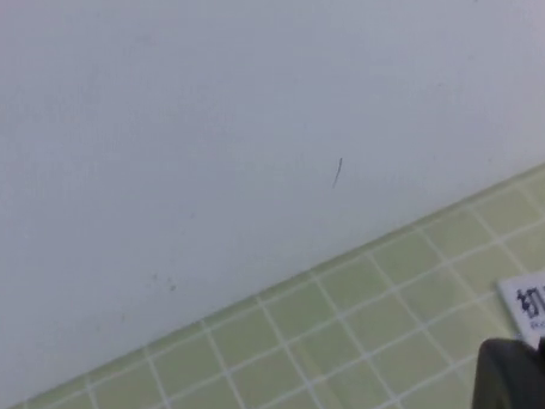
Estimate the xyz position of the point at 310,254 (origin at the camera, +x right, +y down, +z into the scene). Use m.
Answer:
(0.031, 0.041, 0.602)

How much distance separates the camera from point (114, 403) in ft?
1.846

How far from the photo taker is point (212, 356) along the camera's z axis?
1.905ft

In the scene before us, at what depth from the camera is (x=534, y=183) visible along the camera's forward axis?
0.669m

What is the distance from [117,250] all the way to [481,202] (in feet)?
1.115

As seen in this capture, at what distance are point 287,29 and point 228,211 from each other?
14.9 cm

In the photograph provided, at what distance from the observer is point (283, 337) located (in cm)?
58.5

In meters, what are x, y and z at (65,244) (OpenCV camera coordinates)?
(-0.137, 0.026, 0.472)

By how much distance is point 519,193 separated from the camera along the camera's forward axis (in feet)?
2.175

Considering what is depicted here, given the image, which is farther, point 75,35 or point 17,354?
point 17,354

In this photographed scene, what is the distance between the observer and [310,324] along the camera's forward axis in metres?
0.591

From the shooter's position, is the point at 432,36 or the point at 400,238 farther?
the point at 400,238

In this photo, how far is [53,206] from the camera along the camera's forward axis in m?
0.447

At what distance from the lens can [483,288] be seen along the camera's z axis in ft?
1.937

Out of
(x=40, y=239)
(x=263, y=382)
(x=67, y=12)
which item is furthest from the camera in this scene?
(x=263, y=382)

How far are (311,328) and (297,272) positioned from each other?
51 mm

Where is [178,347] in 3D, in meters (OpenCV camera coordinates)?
(-0.077, 0.118, 0.592)

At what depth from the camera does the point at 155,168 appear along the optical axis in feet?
1.523

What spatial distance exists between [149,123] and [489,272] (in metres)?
0.321

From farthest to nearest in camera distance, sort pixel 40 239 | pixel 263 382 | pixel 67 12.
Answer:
pixel 263 382
pixel 40 239
pixel 67 12

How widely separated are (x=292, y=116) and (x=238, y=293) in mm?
174

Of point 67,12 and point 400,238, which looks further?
point 400,238

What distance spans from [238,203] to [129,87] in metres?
0.144
